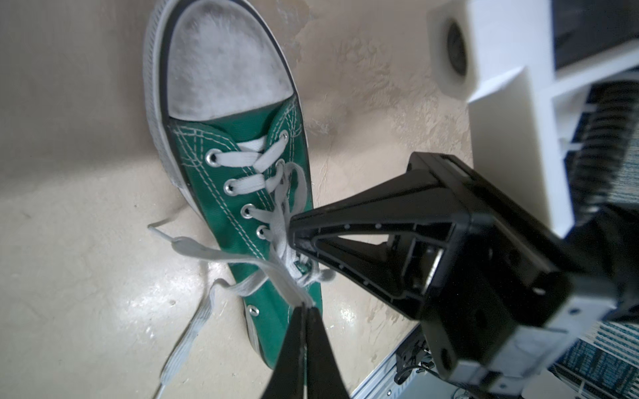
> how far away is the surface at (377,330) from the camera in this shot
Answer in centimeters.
The z-distance from the camera to the surface at (377,330) is 33.6 centimetres.
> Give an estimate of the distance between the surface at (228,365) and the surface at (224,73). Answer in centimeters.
Taking depth into account, the surface at (228,365) and the surface at (224,73) are 21.8 centimetres apart.
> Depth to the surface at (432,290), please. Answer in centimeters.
From the viewpoint of this photo, the surface at (432,290) is 11.2 centimetres away.
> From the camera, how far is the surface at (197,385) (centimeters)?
Along the camera's viewing axis, the surface at (197,385) is 18.3 centimetres out.
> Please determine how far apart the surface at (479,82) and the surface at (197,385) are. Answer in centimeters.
Straight-line distance, the surface at (479,82) to the surface at (197,385): 26.0 centimetres.
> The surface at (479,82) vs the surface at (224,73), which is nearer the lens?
From the camera's viewpoint, the closer of the surface at (479,82) and the surface at (224,73) is the surface at (479,82).
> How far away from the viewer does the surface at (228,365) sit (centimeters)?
The distance between the lens and the surface at (228,365) is 19.7 centimetres.
